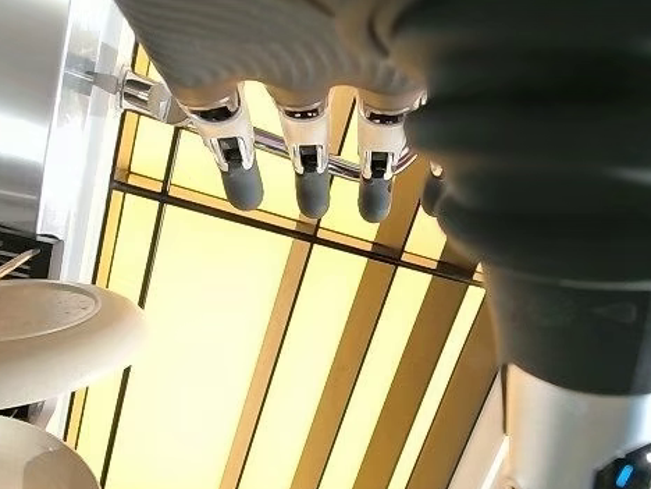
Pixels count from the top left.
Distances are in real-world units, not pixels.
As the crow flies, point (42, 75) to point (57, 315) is 0.27m.
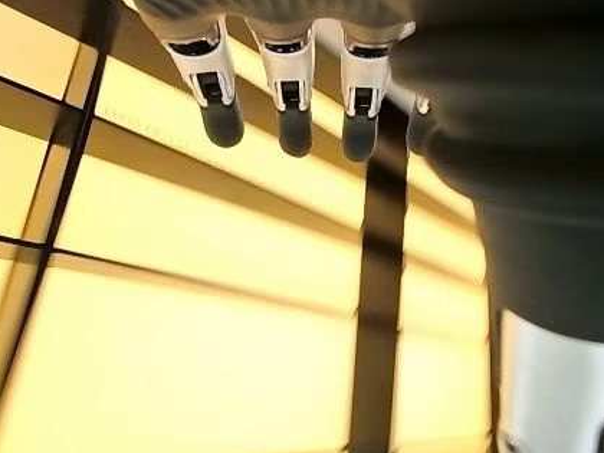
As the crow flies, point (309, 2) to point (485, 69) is 0.04m.
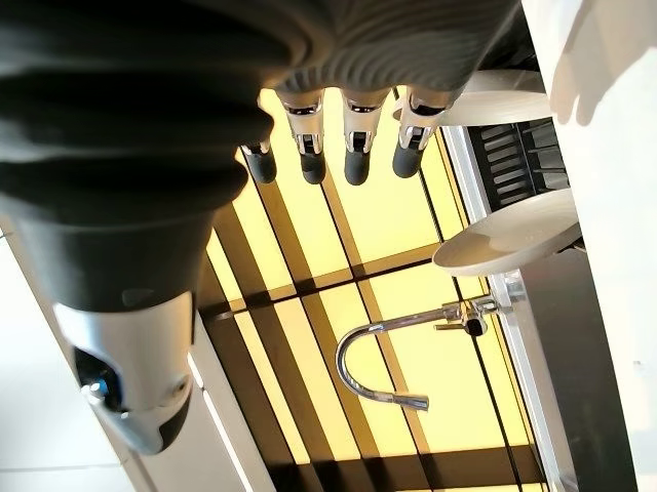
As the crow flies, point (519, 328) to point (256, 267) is 0.77m.
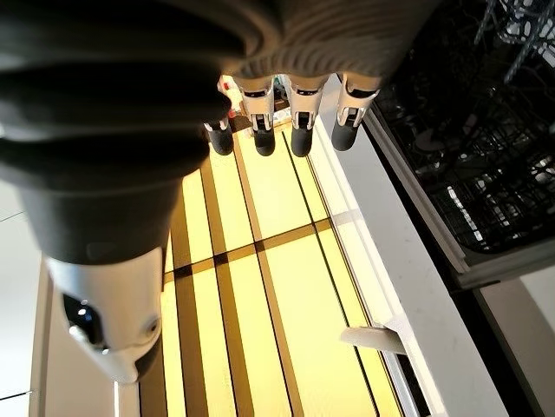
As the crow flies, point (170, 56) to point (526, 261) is 0.31m.
